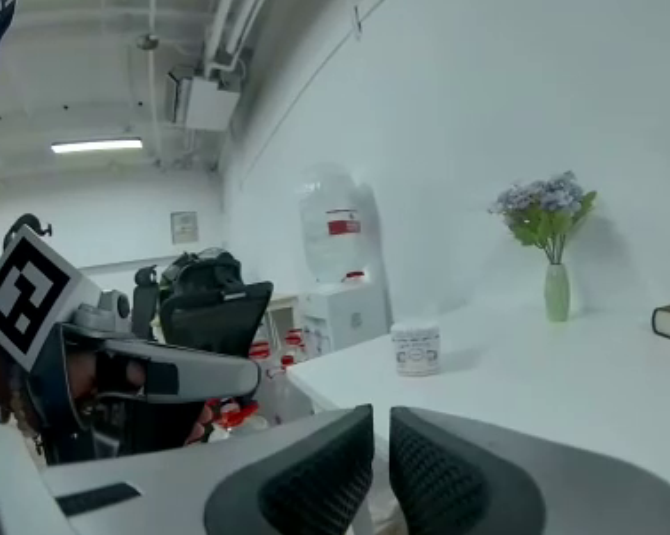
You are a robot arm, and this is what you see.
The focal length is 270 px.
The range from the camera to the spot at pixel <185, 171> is 4.797 m.
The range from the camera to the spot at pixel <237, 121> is 3.566 m.
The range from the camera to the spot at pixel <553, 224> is 0.432 m.
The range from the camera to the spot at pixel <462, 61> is 0.713 m.
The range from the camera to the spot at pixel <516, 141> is 0.612 m.
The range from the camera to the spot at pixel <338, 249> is 1.158 m.
